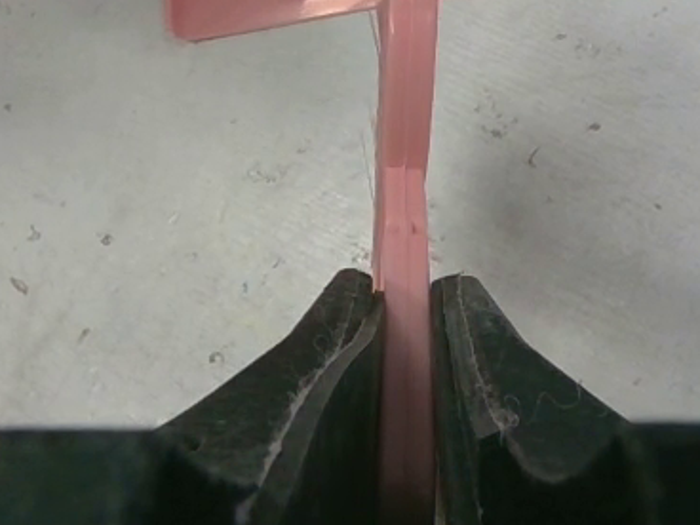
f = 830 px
Operator: What's nearer the camera in this picture, pixel (592,80) or pixel (423,358)? Tell me briefly.
Robot: Pixel (423,358) sits closer.
Operator: How far do you reckon pixel (52,136) is from pixel (137,400) in centimeters? Tell me briefly.
Robot: I'd say 13.7 cm.
Operator: Camera distance of pixel (52,136) in centimeters? Tell me briefly.
Robot: It's 40.4 cm away.
Operator: please estimate depth for pixel (128,118)
(in centimeters) Tell me briefly.
Robot: Around 39.6 cm.
Operator: What's the range from the camera to pixel (137,400) in centimeters? Tell me briefly.
Robot: Maybe 35.9 cm.
Operator: Now determine: pixel (516,371) or pixel (440,145), which is farther from the camera? Tell me briefly.
Robot: Pixel (440,145), by depth.
